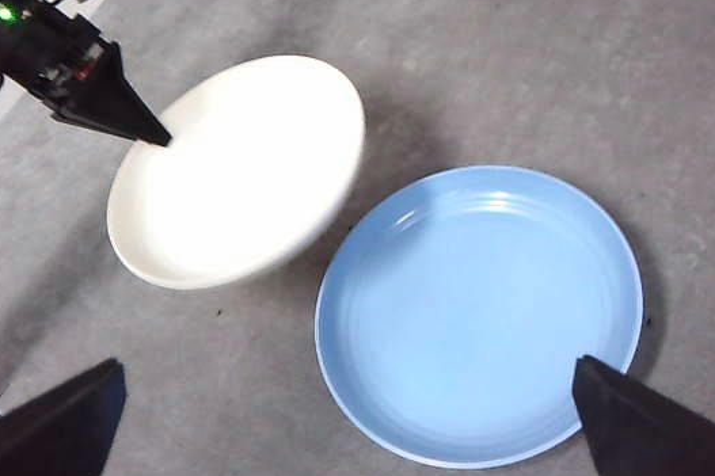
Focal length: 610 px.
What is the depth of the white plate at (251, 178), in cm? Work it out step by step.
True size ≈ 19.2 cm
Edge pixels: (118, 255), (357, 95)
Apparent size = √((357 − 118)² + (255 − 95)²) = 288 px
Depth = focal length × true size / apparent size = 610 × 19.2 / 288 = 40.7 cm
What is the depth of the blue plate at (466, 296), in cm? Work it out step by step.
True size ≈ 19.5 cm
Edge pixels: (376, 441), (575, 190)
Apparent size = √((575 − 376)² + (441 − 190)²) = 320 px
Depth = focal length × true size / apparent size = 610 × 19.5 / 320 = 37.2 cm
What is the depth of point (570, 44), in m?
0.482
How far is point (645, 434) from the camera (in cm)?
9.6
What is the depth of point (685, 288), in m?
0.354
